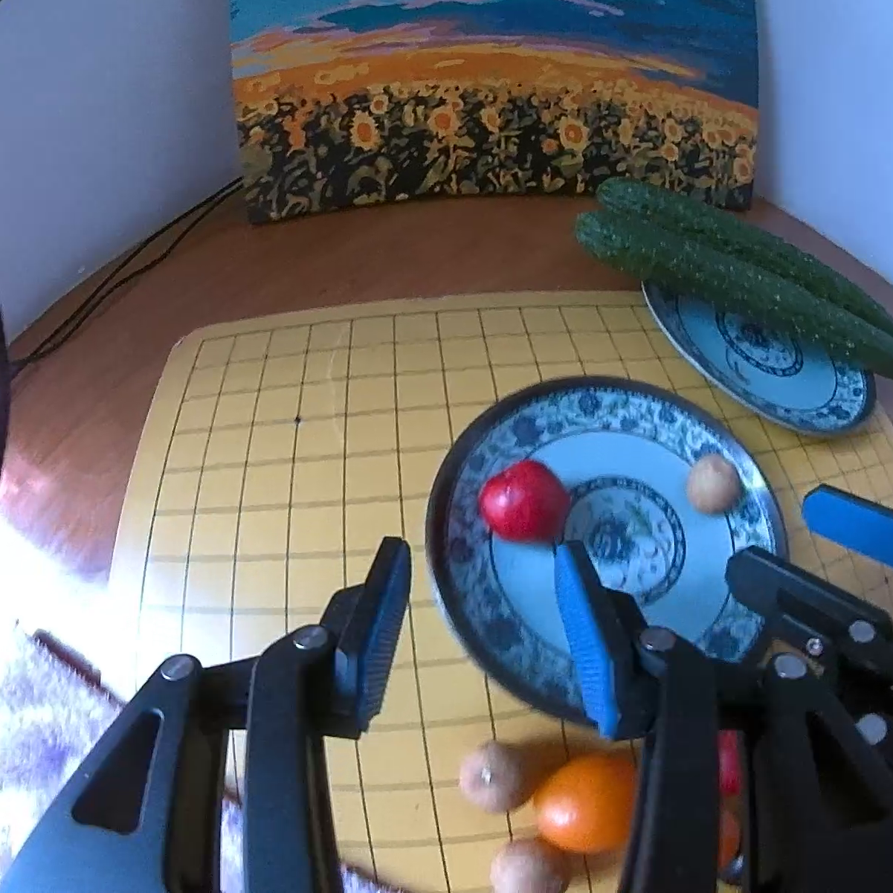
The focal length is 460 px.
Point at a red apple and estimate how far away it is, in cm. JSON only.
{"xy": [525, 502], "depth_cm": 14.9}
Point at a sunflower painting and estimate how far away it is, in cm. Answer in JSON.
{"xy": [413, 62], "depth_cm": 26.3}
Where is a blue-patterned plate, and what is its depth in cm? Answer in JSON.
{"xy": [624, 445], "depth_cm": 19.5}
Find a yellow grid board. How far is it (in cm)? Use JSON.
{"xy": [297, 438], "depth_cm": 19.6}
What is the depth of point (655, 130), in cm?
32.5
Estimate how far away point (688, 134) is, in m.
0.330
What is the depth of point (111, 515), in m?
0.168
